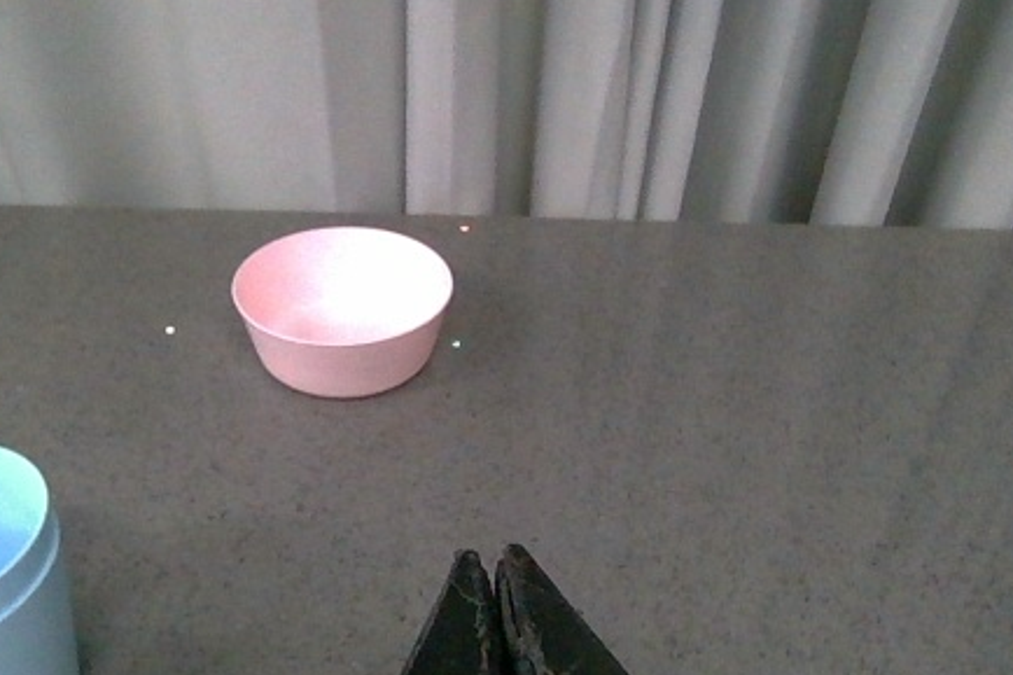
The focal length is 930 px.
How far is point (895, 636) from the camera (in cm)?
37.7
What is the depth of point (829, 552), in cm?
41.6
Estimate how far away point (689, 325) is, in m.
0.57
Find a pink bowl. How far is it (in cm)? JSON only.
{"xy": [337, 304], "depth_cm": 57.1}
